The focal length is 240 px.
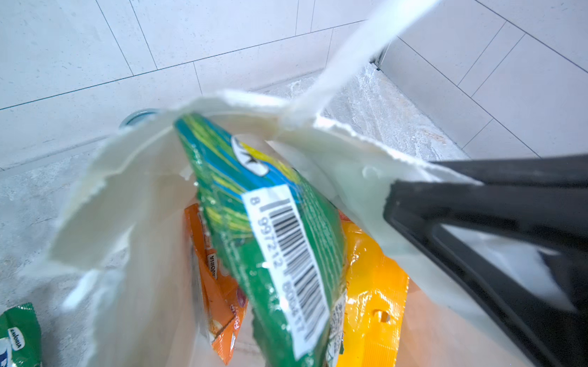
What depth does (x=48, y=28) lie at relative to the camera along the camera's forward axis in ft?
1.01

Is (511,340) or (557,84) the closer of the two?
(511,340)

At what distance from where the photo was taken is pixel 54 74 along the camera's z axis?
342 millimetres

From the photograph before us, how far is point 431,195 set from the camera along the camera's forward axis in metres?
0.07

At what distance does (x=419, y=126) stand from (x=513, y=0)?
0.730ft

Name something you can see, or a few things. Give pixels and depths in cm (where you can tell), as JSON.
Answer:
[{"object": "paper bag", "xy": [115, 191]}, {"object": "green packet", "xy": [280, 235], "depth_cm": 6.0}]

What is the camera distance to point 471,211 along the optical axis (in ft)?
0.20

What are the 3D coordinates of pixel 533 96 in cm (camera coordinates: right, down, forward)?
(42.4, -14.3, 42.5)

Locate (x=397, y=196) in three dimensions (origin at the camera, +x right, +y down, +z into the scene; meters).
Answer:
(0.032, 0.004, 0.072)

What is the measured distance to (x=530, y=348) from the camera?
6.7 cm

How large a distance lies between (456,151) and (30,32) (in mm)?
692

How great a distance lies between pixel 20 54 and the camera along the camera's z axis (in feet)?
1.02

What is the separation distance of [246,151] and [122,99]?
0.46 metres

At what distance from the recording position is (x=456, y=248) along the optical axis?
0.07 meters

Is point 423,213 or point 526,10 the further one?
point 526,10

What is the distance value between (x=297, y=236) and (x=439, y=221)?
42 millimetres

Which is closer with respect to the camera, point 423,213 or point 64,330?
point 423,213

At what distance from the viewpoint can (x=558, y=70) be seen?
1.275ft
